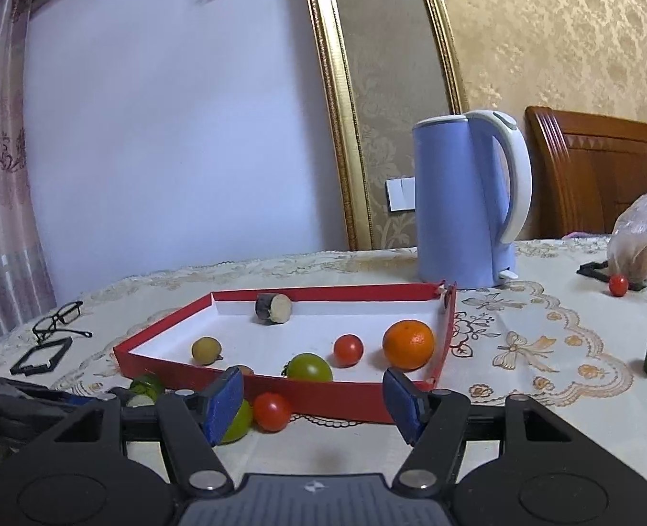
What depth does the camera see the spot at (377,226) at (centimetres)? Round it. Number only.
102
depth from camera for the spot at (246,171)
Use centimetres. Round it. Number only.
109
Is the spot at (563,151) further away from the camera than the spot at (66,117)?
No.
Find the distance between the spot at (394,42) and the camera. Use centimetres. Round it. Number only.
92
I want to know how far the spot at (270,418) is from the camera. Use centimetres. Round it. Number only.
22
Estimate how far from the lens the spot at (586,86) is. Use centimetres. Round it. Number only.
93
